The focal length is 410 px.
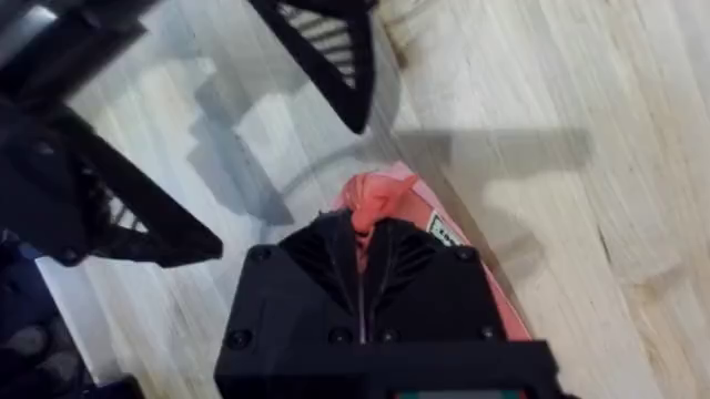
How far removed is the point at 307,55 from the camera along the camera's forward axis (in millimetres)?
188

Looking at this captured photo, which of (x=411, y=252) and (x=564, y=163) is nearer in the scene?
(x=411, y=252)

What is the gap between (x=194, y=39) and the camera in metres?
0.32

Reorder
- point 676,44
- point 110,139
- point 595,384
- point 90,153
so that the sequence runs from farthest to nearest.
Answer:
point 110,139, point 595,384, point 676,44, point 90,153

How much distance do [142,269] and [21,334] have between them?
4.541ft

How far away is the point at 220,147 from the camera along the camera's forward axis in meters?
0.33

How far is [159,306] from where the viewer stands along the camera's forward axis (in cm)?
35.1

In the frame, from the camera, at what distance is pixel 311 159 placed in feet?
1.04

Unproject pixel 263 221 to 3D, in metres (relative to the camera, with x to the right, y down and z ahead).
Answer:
(-0.078, 0.022, 0.329)

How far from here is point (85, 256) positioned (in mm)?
174

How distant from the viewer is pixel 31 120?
0.14 metres

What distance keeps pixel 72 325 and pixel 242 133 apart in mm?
238

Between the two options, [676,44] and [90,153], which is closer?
[90,153]

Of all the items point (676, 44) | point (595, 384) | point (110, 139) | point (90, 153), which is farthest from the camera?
point (110, 139)

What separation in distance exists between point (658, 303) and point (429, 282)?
252 mm

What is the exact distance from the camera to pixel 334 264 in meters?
0.16

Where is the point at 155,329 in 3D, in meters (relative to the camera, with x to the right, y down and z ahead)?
(-0.178, 0.119, 0.354)

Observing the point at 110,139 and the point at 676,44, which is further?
the point at 110,139

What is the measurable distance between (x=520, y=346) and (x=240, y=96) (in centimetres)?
27.6

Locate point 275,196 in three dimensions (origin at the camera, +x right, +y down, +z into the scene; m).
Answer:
(-0.068, 0.002, 0.326)

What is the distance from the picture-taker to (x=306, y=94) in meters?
0.31

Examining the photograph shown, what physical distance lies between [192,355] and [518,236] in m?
0.29

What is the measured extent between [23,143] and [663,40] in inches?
14.37
